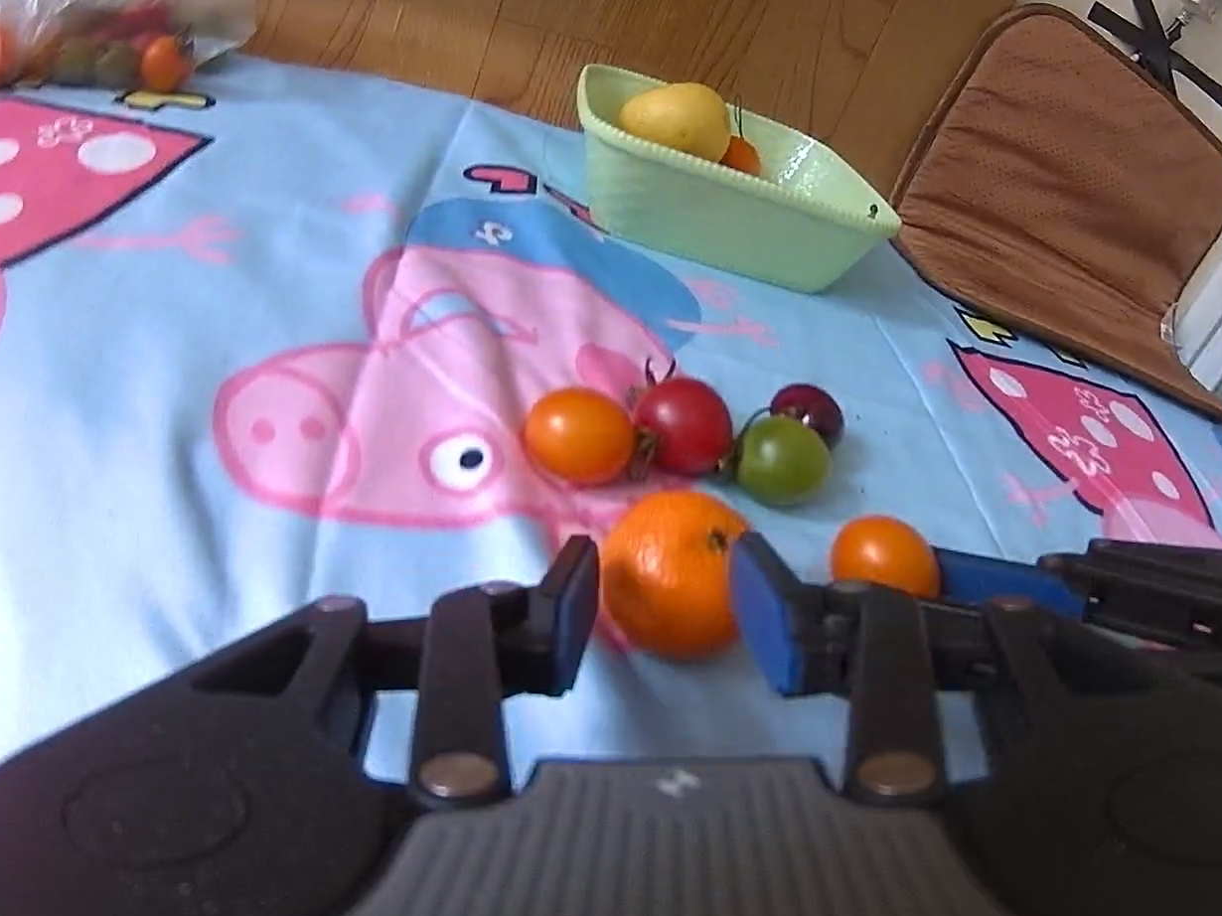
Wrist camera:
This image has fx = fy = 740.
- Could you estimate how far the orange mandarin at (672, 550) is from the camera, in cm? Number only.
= 16.1
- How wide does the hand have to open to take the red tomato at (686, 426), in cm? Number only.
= 2.7
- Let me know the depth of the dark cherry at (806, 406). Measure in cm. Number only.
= 25.8
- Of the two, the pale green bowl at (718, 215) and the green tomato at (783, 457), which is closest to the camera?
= green tomato
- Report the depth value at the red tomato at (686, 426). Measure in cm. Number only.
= 22.4
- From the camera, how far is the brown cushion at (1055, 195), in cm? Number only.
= 57.7
